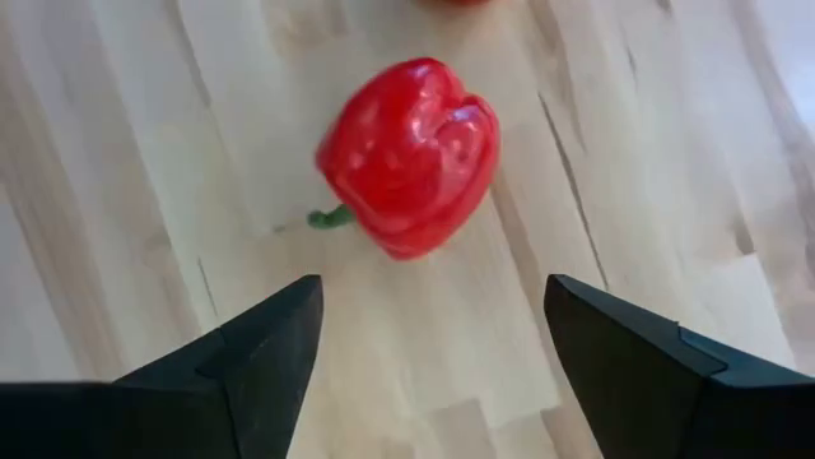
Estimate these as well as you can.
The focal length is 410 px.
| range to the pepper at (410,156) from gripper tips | 7.1 centimetres |
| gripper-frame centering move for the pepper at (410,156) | left: 0.9 centimetres; up: 2.6 centimetres |
